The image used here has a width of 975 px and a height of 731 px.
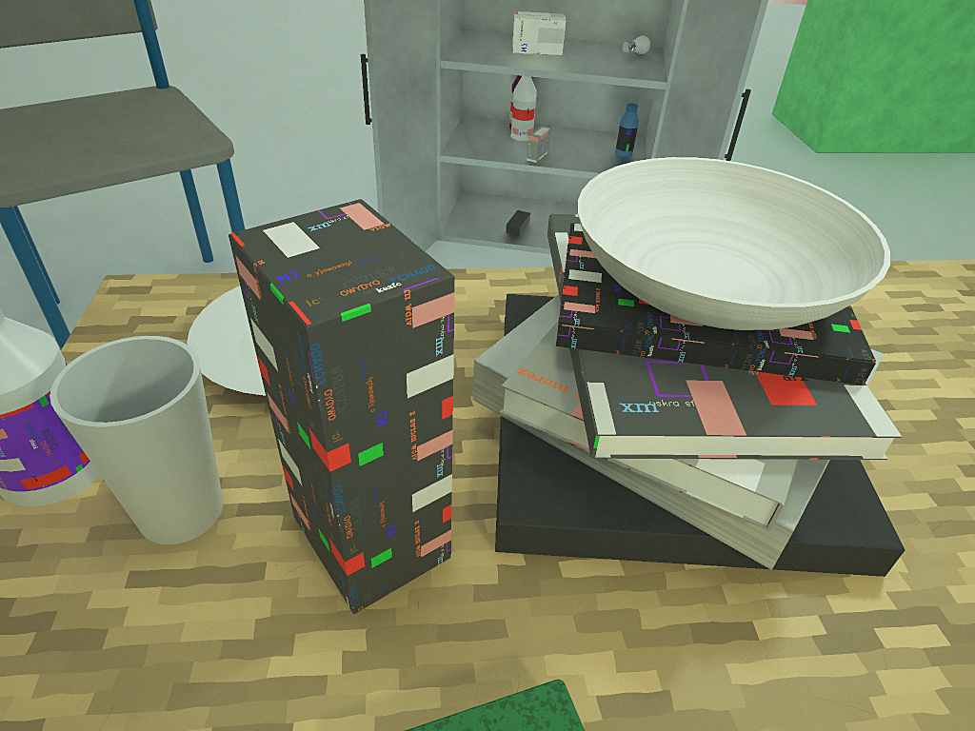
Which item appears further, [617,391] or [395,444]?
[617,391]

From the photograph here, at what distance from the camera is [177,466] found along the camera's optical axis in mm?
366

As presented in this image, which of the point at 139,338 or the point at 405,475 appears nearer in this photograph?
the point at 405,475

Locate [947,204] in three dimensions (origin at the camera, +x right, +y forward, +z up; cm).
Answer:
(157.6, 230.4, 55.2)

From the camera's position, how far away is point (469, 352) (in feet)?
1.834

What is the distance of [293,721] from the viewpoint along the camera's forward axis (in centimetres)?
33.4

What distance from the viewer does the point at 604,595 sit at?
1.292 feet

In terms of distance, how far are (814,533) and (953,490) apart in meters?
0.147

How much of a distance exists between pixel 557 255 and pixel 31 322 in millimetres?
1594

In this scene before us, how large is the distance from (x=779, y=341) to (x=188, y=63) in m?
3.406

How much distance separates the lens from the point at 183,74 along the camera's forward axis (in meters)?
2.970

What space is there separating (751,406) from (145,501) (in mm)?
337

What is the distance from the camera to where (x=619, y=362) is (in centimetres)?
38.8

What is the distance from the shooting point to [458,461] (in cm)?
46.8

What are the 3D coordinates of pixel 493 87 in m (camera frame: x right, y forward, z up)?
(0.018, 1.959, 0.810)

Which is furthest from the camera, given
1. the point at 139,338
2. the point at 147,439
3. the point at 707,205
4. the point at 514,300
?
the point at 514,300

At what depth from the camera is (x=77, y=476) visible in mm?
428
